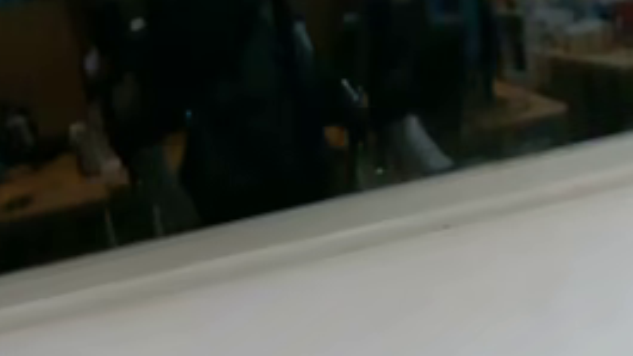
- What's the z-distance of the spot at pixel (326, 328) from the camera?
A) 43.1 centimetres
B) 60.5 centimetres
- B
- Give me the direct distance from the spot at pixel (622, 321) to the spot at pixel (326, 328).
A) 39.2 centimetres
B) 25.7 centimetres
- B
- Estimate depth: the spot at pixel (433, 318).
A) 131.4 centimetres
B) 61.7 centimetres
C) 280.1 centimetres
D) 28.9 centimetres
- B
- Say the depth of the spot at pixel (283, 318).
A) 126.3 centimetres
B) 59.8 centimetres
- B
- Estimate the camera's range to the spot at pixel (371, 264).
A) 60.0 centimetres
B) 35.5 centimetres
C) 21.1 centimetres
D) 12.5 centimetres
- A
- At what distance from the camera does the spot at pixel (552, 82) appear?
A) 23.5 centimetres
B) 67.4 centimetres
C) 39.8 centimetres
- B
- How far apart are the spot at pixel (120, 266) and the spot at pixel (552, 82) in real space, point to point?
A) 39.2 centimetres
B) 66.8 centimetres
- A
